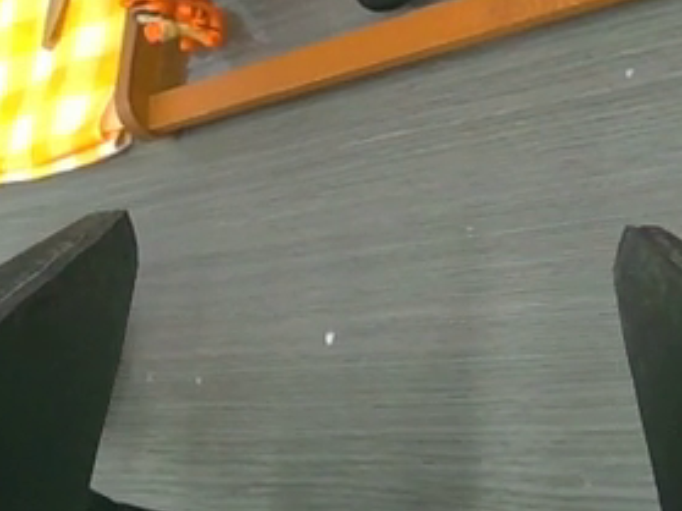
the spot at (553,184)/the spot at (199,485) closer to camera - the spot at (553,184)
larger camera distance the spot at (548,30) or the spot at (18,45) - the spot at (18,45)
lens-to-spot at (592,270) distance - 36.3 centimetres
camera range to the spot at (226,323) - 47.5 centimetres
distance from the spot at (18,45) to the spot at (553,184) - 41.9 centimetres
the spot at (328,380) range from camera - 42.9 centimetres
real distance the spot at (548,30) to the spot at (328,380) - 17.9 centimetres
the spot at (226,323) → the spot at (592,270) length - 18.9 centimetres
